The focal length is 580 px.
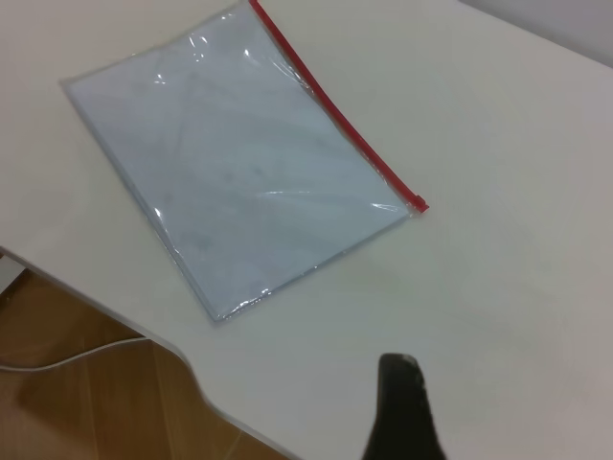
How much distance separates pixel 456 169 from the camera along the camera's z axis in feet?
1.98

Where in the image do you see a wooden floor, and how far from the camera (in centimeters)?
[85, 402], 122.8 centimeters

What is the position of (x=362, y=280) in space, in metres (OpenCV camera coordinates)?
(0.056, 0.041, 0.527)

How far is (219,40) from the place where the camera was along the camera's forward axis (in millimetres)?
666

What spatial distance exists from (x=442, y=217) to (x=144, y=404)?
0.89 metres

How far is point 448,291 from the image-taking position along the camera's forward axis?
0.53 metres

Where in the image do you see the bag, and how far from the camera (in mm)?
[238,162], 581 mm

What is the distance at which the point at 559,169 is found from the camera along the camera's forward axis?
2.030ft

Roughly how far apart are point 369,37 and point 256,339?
1.313ft

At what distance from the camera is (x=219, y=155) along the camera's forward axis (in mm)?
583

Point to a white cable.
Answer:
(59, 363)

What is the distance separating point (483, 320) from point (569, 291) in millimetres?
93

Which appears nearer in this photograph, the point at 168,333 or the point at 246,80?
the point at 168,333

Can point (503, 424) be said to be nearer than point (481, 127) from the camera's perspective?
Yes

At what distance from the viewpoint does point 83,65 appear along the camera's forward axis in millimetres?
630

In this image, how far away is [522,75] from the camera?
689mm

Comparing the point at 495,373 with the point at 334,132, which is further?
the point at 334,132

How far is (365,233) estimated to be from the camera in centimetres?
55.3

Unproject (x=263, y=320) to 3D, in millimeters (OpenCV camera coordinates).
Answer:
(-32, 73, 499)

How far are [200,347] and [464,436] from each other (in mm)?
223
